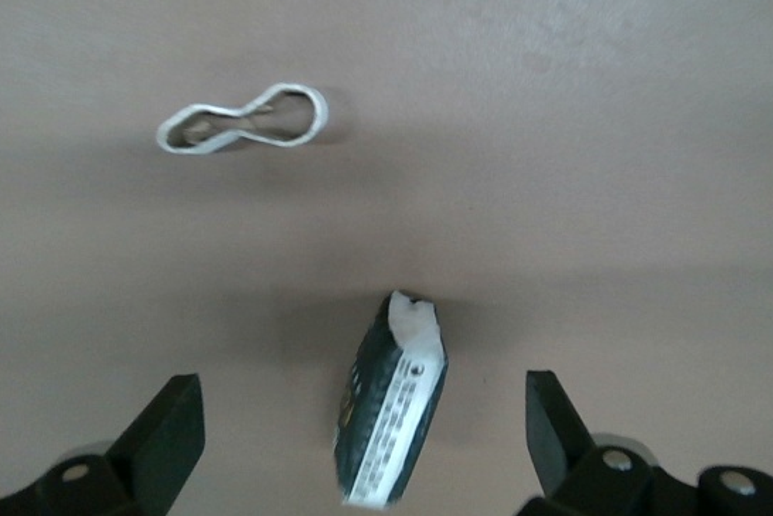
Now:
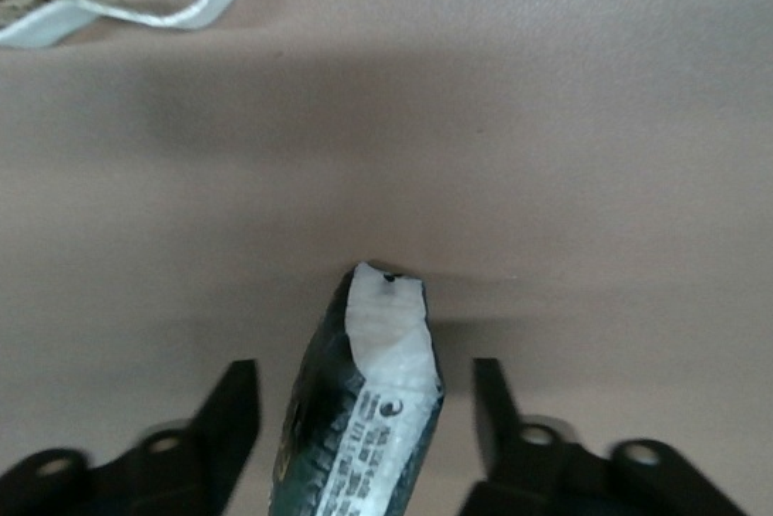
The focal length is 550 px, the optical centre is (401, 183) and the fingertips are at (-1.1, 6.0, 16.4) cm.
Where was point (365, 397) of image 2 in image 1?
[403, 361]
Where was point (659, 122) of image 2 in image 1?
[581, 203]
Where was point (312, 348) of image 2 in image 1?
[367, 338]
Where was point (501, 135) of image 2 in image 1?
[484, 211]
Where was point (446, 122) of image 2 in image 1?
[450, 203]
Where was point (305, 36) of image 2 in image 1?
[364, 148]
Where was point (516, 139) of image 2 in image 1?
[493, 213]
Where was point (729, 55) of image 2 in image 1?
[621, 163]
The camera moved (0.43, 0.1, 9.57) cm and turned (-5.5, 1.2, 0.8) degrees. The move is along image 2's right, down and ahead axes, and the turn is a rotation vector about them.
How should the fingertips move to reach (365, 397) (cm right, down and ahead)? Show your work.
In image 1: (403, 361)
Lens distortion: small
Corrected for the turn = (403, 361) rotated by (5.5, -1.2, -0.8) degrees = (394, 304)
Parallax in y = 304 − 397 = -93 px
Pixels from centre = 304 − 183 = 121 px
Depth = (focal length × move down − pixels from centre × move ahead) ÷ parallax = (550 × 0.1 − 121 × 9.57) ÷ (-93) = (55 − 1157.97) ÷ (-93) = -1102.97 ÷ (-93) = 11.9 cm
Right of the camera = (x − centre x) × depth ÷ focal length = (365 − 401) × 11.9 ÷ 550 = -0.8 cm
Down from the camera = (y − centre y) × depth ÷ focal length = (397 − 183) × 11.9 ÷ 550 = 4.6 cm
Offset = (right, down, depth) − fingertips = (-0.8, 4.6, 11.9) − (-1.1, 6.0, 16.4) = (0.3, -1.4, -4.5) cm
Is that point where the fingertips would close? no
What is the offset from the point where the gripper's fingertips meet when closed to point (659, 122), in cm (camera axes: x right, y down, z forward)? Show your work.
In image 1: (581, 203)
Lens distortion: small
Corrected for the turn = (581, 203) rotated by (5.5, -1.2, -0.8) degrees = (568, 148)
Parallax in x = 568 − 659 = -91 px
Pixels from centre = 568 − 401 = 167 px
Depth = (focal length × move right − pixels from centre × move ahead) ÷ parallax = (550 × 0.43 − 167 × 9.57) ÷ (-91) = (236.5 − 1598.19) ÷ (-91) = -1361.69 ÷ (-91) = 15.0 cm
Right of the camera = (x − centre x) × depth ÷ focal length = (659 − 401) × 15.0 ÷ 550 = 7.0 cm
Down from the camera = (y − centre y) × depth ÷ focal length = (122 − 183) × 15.0 ÷ 550 = -1.7 cm
Offset = (right, down, depth) − fingertips = (7.0, -1.7, 15.0) − (-1.1, 6.0, 16.4) = (8.1, -7.7, -1.4) cm
Is that point where the fingertips would close? no
